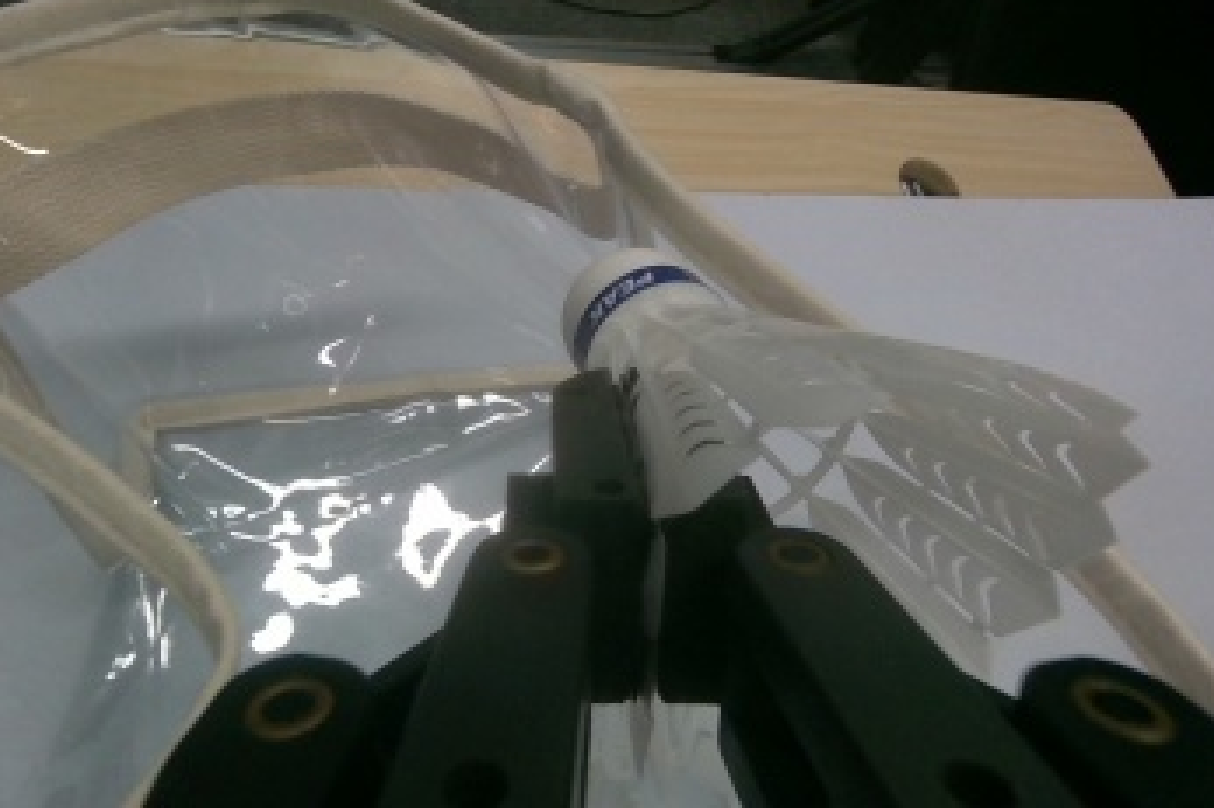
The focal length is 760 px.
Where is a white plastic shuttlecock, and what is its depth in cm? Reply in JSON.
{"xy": [946, 456], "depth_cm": 11.2}
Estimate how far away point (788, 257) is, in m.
0.40
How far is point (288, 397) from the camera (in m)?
0.30
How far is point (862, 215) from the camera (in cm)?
43.3
